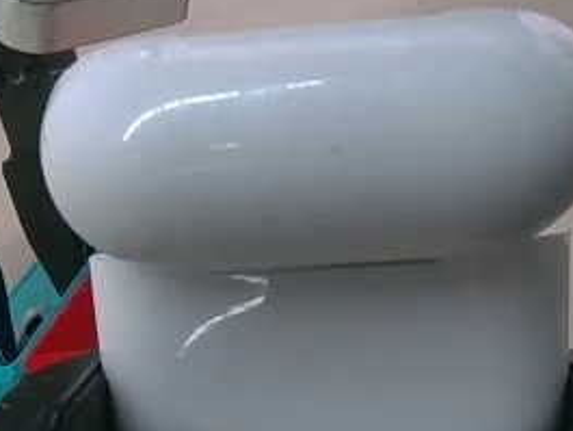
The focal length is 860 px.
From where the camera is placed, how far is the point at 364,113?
7.2cm

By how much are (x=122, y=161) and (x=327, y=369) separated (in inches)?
1.13

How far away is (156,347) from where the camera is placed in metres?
0.084

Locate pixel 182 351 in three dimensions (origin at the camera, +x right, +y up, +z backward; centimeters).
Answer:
(-1.0, -1.4, -8.4)

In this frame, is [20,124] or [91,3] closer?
[91,3]

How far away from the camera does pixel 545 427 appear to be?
85mm

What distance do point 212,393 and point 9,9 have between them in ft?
0.266

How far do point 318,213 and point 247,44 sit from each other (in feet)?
0.052

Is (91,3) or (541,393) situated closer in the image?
(541,393)

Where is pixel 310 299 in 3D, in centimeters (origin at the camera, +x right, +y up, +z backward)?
(0.2, -0.8, -8.3)

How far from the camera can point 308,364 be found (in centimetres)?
8.3

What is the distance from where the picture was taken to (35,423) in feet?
0.245

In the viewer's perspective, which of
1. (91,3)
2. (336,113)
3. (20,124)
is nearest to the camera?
(336,113)

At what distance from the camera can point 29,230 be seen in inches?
8.81

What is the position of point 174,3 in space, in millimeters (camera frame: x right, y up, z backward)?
(-20, 38, -160)

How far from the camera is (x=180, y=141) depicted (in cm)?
7.2

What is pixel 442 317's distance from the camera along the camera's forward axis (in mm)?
82

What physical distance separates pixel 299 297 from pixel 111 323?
0.065 ft

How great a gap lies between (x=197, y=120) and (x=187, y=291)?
0.063ft

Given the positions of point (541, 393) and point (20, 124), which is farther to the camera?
point (20, 124)

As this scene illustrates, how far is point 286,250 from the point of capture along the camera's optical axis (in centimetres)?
7.5

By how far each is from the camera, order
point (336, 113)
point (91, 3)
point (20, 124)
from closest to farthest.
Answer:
1. point (336, 113)
2. point (91, 3)
3. point (20, 124)

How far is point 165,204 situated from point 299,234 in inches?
0.46
